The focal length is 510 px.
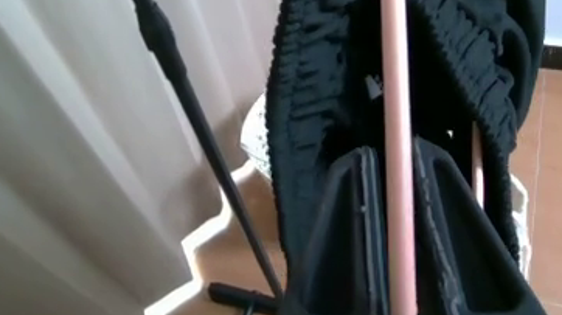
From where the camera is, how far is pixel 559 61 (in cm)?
151.4

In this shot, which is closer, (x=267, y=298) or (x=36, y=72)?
(x=36, y=72)

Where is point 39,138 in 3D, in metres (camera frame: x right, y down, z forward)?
(-0.365, -0.027, 0.832)

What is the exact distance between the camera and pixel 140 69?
1.011 m

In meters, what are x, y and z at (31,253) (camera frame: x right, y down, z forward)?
(-0.371, 0.147, 0.809)

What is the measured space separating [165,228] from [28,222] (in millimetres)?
374

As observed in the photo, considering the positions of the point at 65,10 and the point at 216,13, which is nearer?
the point at 65,10

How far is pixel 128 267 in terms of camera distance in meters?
1.125

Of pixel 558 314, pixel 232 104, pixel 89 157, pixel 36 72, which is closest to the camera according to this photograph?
pixel 36 72

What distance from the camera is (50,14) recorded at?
85.7 cm

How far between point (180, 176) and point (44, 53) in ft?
1.617

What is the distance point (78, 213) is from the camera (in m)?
0.965

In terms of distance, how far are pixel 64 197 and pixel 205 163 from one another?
0.399m

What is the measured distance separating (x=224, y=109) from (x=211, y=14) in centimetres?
24.3

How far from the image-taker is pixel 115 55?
0.965m

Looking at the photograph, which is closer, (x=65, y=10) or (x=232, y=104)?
(x=65, y=10)

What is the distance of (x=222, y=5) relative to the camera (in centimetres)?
124.0

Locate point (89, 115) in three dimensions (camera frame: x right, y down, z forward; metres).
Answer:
(-0.349, -0.076, 0.996)

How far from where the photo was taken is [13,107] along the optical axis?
777 mm

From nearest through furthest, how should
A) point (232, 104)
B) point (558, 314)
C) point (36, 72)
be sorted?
point (36, 72)
point (558, 314)
point (232, 104)

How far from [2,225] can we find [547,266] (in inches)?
45.04

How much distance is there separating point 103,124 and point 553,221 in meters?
1.102

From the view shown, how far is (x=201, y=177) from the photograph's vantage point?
4.199 feet
